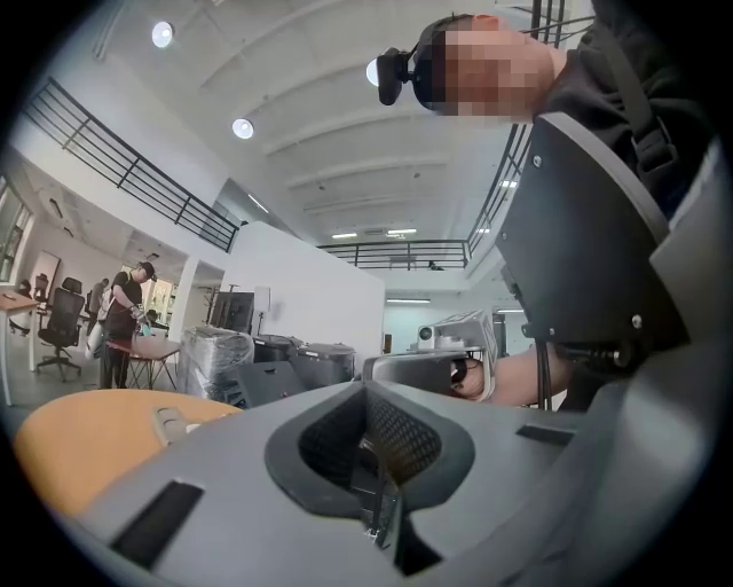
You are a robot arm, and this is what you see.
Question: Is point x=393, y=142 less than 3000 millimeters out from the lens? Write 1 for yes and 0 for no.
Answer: 0

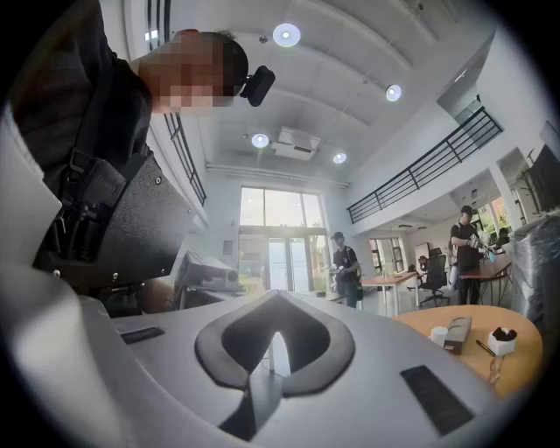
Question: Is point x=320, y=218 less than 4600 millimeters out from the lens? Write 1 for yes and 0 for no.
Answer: 0

